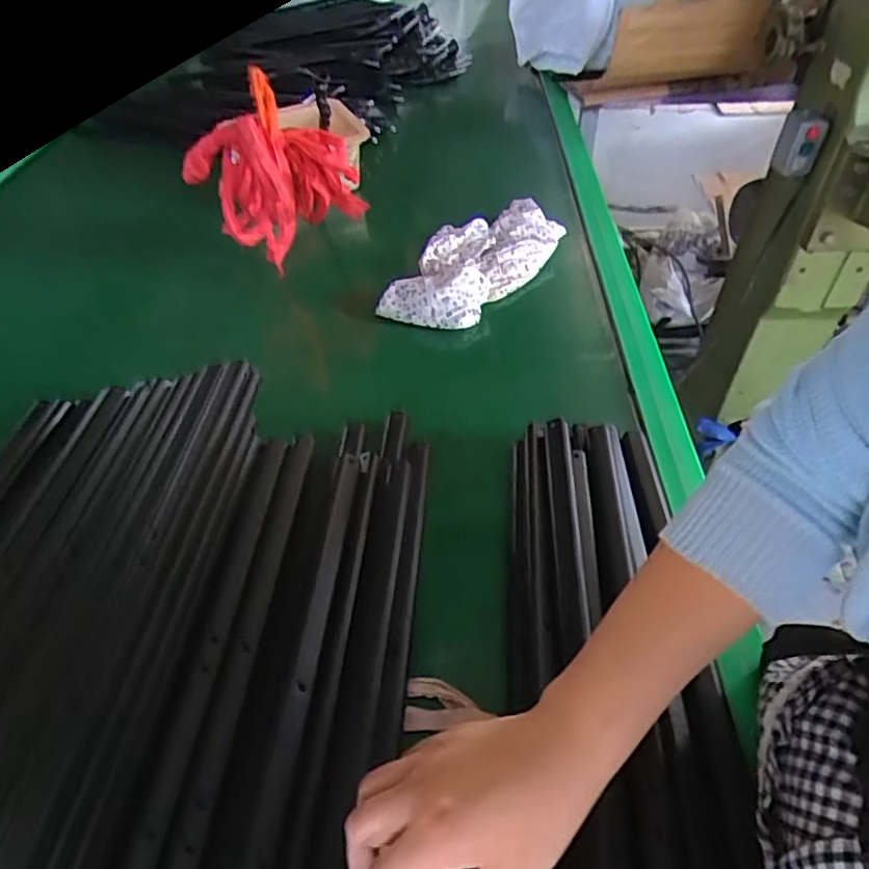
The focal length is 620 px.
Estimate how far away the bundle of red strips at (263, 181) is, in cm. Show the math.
Edges: (250, 65), (281, 271)
Actual size ~ 26.8 cm
Size in the image = sqrt((281 - 250)**2 + (271 - 65)**2) = 208 px
Distance from the camera = focal length * actual size / size in the image = 620 * 26.8 / 208 = 79.9 cm
